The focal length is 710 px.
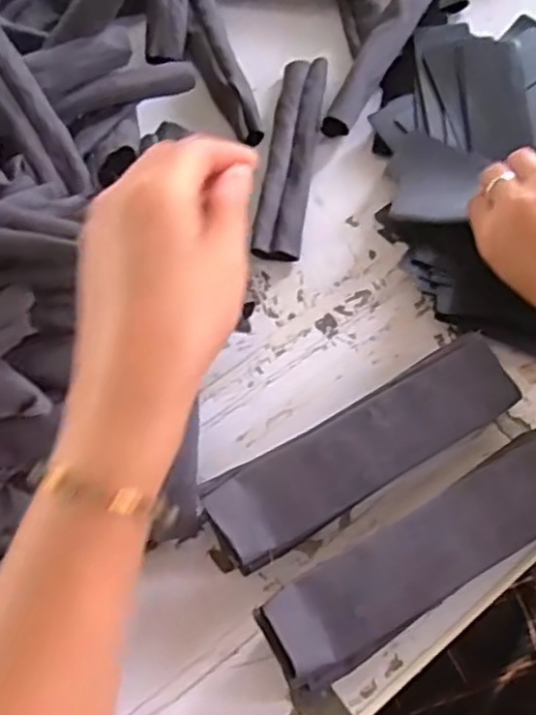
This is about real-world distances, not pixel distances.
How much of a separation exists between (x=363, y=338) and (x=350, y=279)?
4.9 cm

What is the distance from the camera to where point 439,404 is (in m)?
0.41

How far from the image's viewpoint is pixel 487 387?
1.340 feet

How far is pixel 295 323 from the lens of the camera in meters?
0.48

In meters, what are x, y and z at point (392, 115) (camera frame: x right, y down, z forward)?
(0.095, -0.185, 0.537)

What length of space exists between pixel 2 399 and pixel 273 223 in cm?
21.7

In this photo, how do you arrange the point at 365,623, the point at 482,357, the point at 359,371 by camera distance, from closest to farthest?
the point at 365,623
the point at 482,357
the point at 359,371

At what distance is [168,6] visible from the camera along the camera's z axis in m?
0.59

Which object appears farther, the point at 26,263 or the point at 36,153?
the point at 36,153

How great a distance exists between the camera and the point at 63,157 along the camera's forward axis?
47.1 cm

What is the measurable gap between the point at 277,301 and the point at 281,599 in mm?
207

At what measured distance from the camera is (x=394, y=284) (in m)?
0.49

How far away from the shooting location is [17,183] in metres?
0.44

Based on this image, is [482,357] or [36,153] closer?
[482,357]

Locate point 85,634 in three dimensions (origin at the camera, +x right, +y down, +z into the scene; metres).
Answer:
(-0.067, 0.103, 0.271)

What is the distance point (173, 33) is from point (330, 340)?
0.999ft

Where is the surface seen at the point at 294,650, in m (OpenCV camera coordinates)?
(0.013, 0.144, 0.354)

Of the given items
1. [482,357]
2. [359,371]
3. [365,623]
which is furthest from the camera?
[359,371]

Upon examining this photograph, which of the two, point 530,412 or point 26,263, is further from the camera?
point 530,412

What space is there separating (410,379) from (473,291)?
92 mm

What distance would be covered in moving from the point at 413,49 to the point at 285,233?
0.638 ft

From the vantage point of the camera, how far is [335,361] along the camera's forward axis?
0.47 m

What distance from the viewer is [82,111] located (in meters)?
0.53
